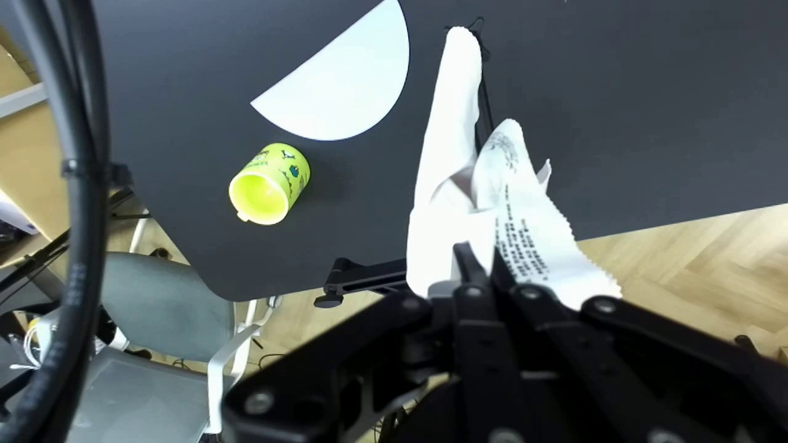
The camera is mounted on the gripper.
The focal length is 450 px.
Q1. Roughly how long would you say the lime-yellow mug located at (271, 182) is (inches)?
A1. 5.1 in

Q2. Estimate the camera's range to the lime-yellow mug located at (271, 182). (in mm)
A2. 617 mm

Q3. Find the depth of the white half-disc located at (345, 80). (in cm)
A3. 60.8 cm

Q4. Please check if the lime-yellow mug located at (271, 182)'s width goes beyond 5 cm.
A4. yes

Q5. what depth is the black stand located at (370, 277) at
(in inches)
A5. 21.7 in

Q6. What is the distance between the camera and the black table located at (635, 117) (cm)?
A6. 57.0 cm

